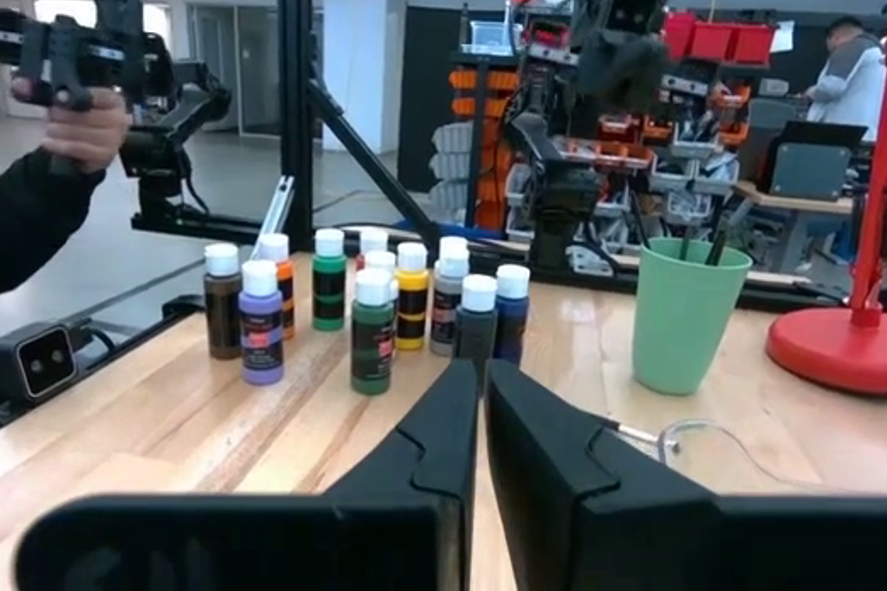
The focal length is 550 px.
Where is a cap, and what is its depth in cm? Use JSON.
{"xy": [479, 285], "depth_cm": 42.6}
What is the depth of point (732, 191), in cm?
204.6
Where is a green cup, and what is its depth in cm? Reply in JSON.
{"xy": [686, 290], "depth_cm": 43.7}
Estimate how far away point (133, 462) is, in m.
0.36
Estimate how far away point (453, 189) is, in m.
2.78
